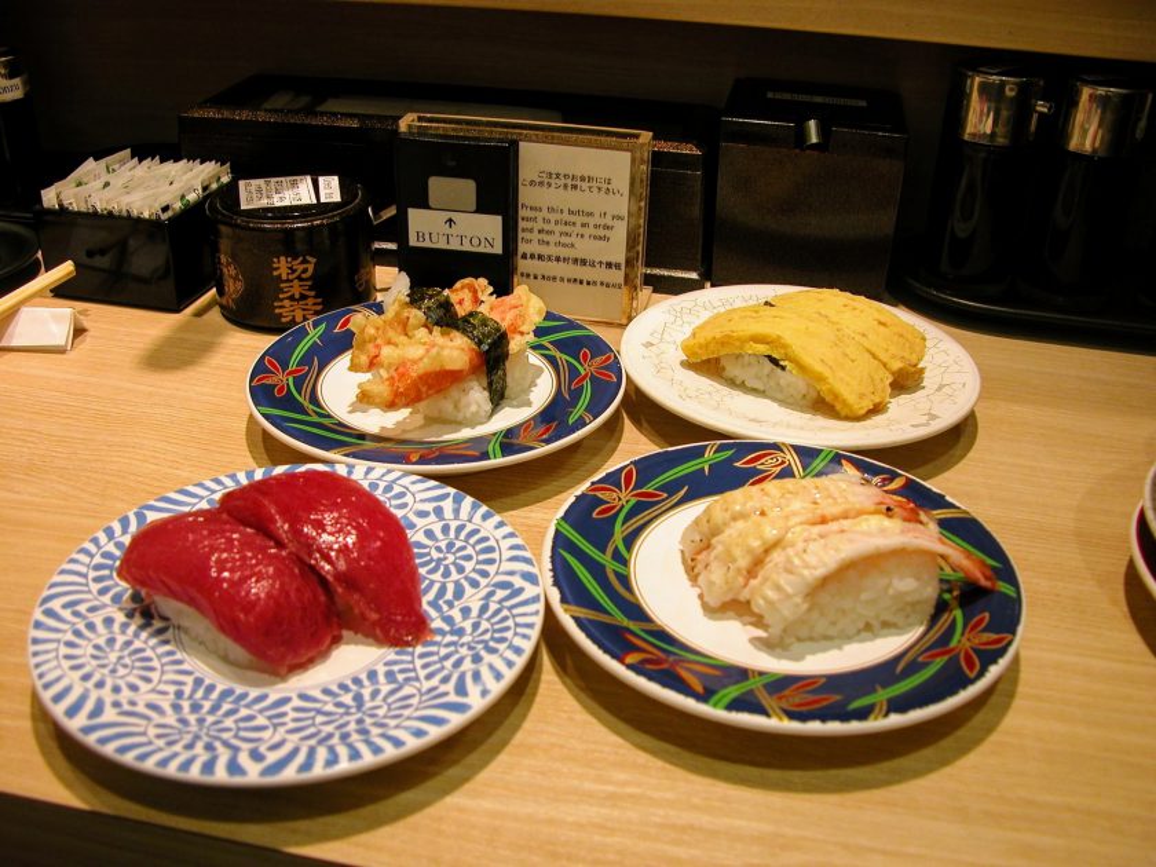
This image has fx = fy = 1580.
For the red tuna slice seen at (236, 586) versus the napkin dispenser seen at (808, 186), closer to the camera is the red tuna slice.
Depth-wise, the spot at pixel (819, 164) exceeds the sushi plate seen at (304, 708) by 22.8 centimetres.
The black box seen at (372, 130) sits 77.0 centimetres from the camera.
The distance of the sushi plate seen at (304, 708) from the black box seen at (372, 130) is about 35.7 centimetres.
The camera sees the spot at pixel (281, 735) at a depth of 48.9 centimetres.
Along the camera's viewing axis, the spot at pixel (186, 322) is 74.6 centimetres out.
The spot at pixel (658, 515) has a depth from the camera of 59.1 centimetres.
